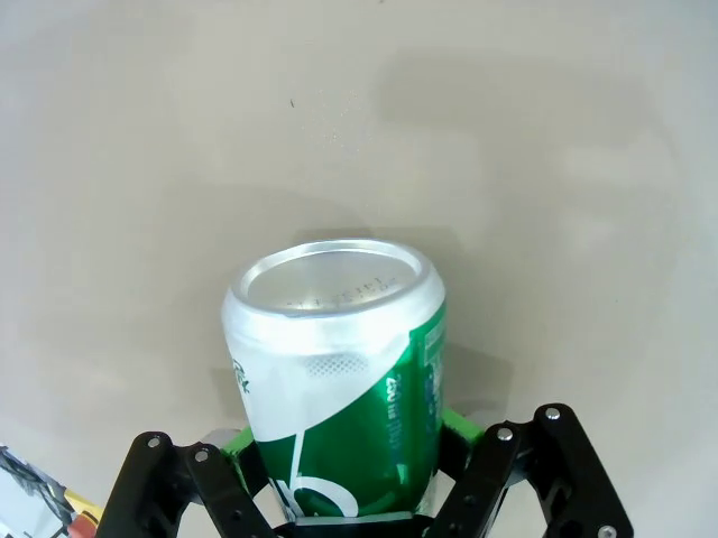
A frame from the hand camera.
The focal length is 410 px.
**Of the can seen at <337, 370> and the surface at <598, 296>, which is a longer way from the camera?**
surface at <598, 296>

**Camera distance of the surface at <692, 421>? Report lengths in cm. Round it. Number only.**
13

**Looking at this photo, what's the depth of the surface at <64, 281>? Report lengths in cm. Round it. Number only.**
14

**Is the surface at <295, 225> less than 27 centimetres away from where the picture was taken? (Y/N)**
Y

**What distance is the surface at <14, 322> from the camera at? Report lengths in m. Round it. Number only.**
0.16

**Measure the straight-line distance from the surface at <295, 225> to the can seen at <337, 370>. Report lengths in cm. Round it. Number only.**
5

